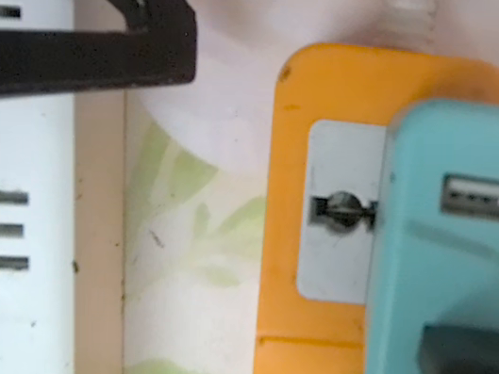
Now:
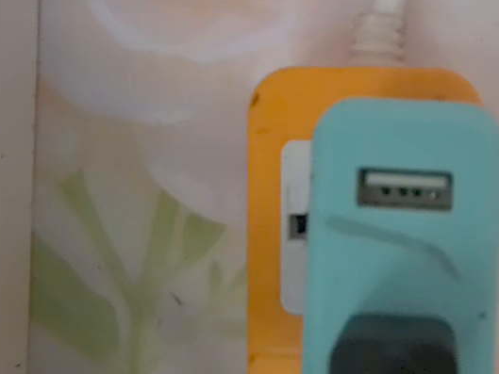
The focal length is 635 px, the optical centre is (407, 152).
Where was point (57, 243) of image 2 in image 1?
hidden
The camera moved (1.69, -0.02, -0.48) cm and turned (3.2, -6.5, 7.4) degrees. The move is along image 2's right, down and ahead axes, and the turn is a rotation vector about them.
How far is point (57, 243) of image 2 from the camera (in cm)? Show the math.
Same point in image 1: hidden, so can't triangulate
Depth by eye ≈ 17.0 cm
